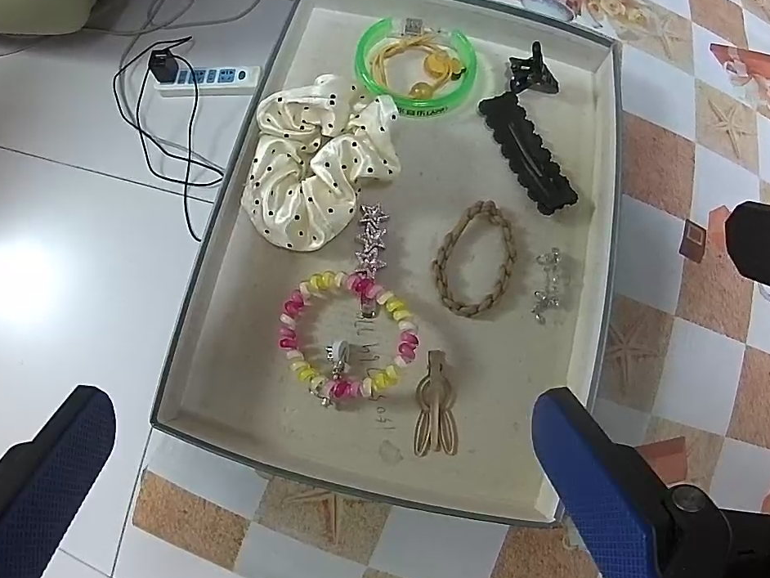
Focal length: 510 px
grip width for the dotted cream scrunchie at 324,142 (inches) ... 3
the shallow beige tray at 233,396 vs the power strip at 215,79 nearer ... shallow beige tray
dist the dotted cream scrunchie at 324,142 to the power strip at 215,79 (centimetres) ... 78
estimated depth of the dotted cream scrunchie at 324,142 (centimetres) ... 28
